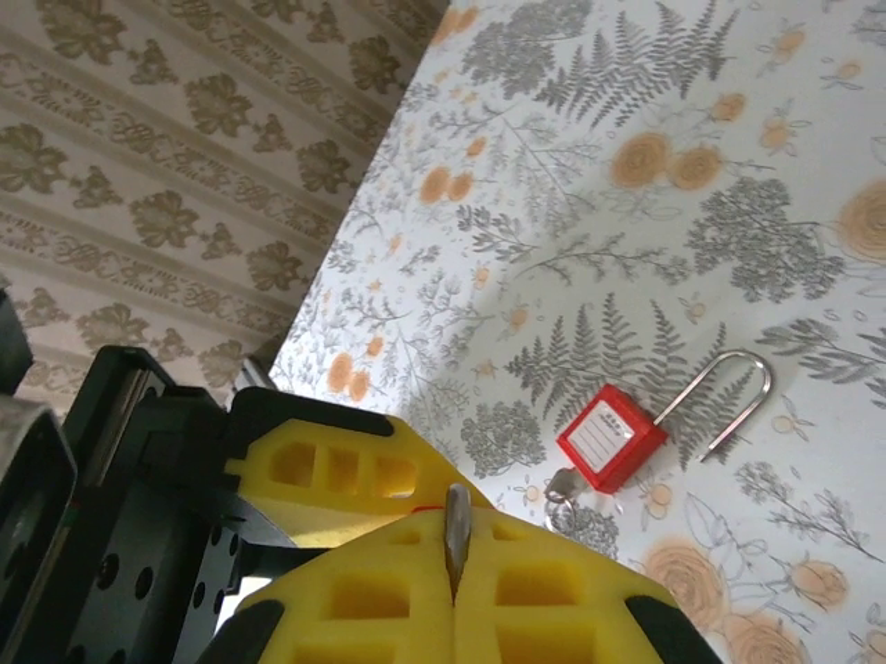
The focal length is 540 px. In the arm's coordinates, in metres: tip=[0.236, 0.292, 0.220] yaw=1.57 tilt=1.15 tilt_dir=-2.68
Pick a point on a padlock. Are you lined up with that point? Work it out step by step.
Padlock: at (613, 436)
Where the gripper would land if it went straight down: (803, 586)
Gap right in the image ≈ -0.061 m
Gap up in the image ≈ 0.074 m
Image right, in the arm's axes = (cos(yaw), sin(yaw)) = (cos(1.57), sin(1.57)) = (0.001, 1.000)
Image up, in the arm's axes = (-sin(yaw), cos(yaw)) = (-1.000, 0.001)
Move = gap right × image right + gap up × image up = -0.061 × (0.001, 1.000) + 0.074 × (-1.000, 0.001) = (-0.074, -0.061) m
Goal = tip + move = (0.236, 0.292) + (-0.074, -0.061) = (0.162, 0.231) m
Distance to move = √((-0.074)² + (-0.061)²) = 0.096 m
Lined up (within 0.02 m)? 0.096 ≥ 0.02, so no
